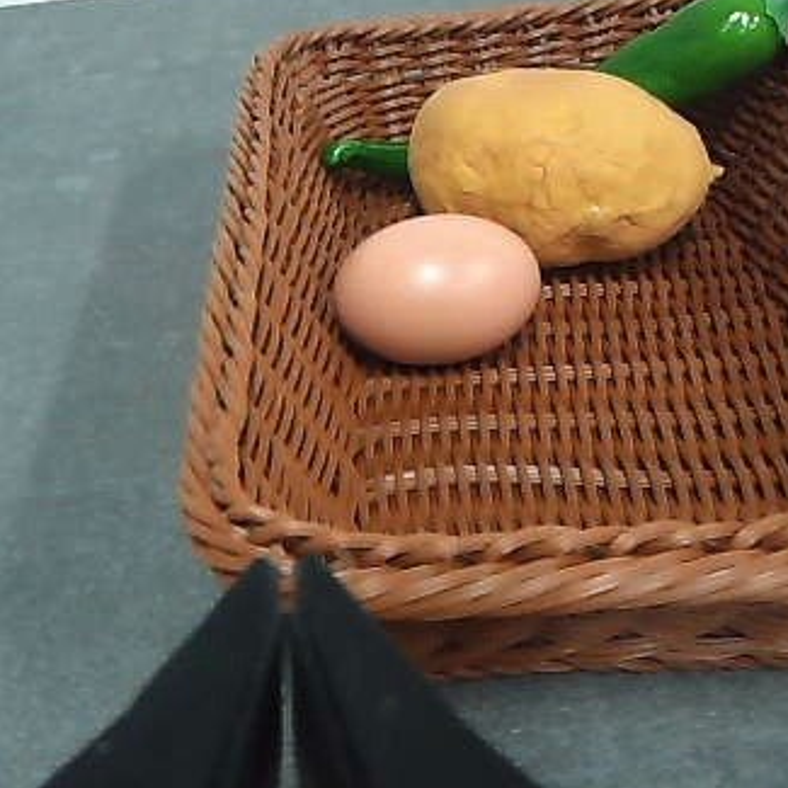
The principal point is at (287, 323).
Q1. Estimate the offset from the camera to the pink egg in centimeters, expressed along x right, y up, z backward.
A1. (4.2, 1.0, -30.4)

Q2. x, y, z in centimeters of the green pepper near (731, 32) relative to the camera (x right, y up, z backward)?
A2. (14.7, 9.6, -36.6)

